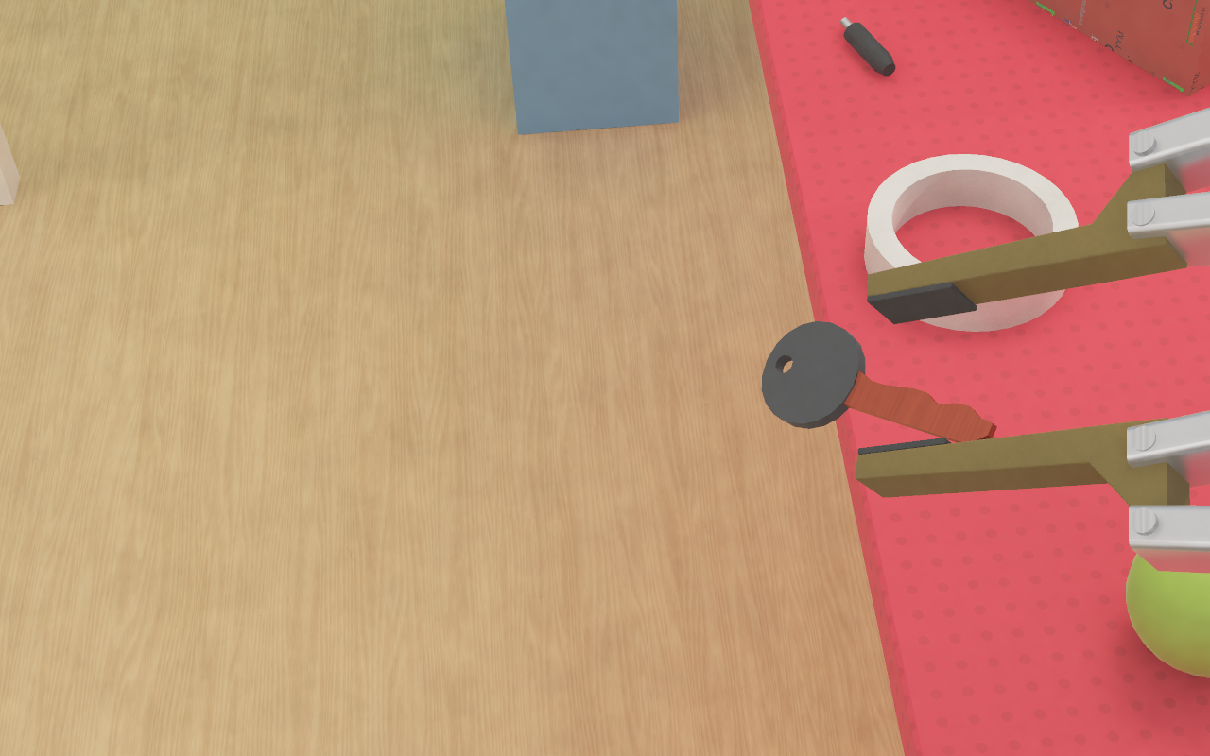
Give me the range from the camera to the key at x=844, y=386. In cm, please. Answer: 36.9cm
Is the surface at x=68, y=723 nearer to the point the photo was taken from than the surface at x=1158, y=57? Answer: no
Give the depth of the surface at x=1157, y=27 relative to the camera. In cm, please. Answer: 96.5cm
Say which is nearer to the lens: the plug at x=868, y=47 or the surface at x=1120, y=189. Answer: the surface at x=1120, y=189
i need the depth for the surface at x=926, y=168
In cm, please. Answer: 90.7cm
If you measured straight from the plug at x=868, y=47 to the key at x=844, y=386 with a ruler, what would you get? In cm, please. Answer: 65.8cm
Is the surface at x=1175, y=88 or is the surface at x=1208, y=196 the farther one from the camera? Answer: the surface at x=1175, y=88
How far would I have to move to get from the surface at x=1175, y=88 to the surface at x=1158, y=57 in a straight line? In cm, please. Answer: 1.9cm
